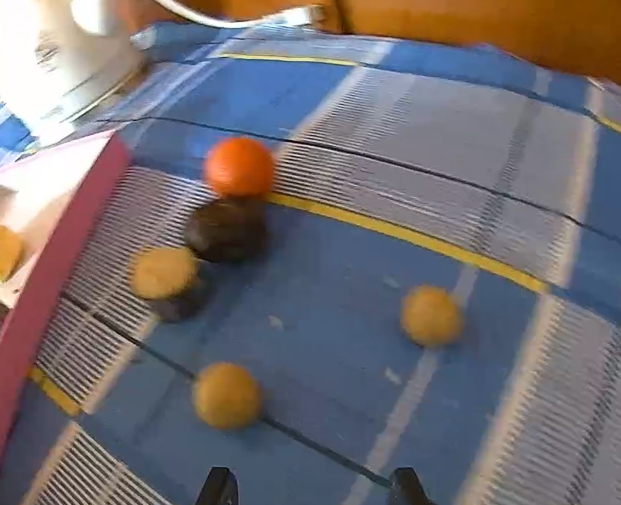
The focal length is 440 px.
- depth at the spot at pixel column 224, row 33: 17.9 inches.
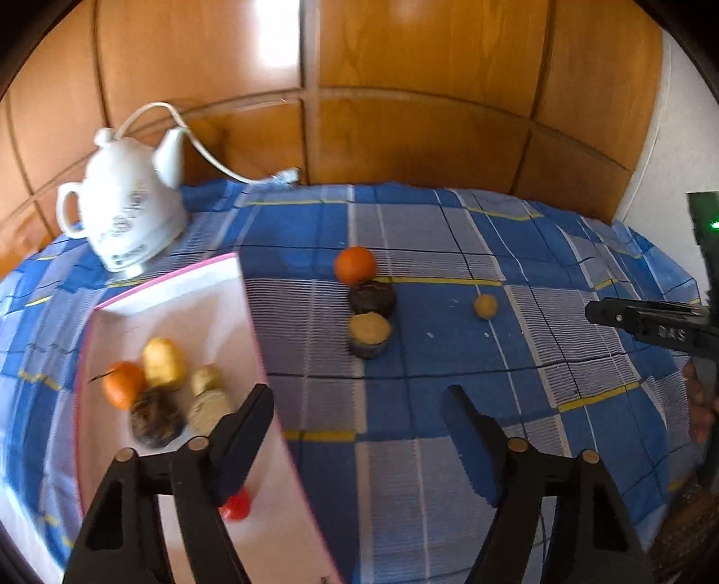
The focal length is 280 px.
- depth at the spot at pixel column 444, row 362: 8.8 inches.
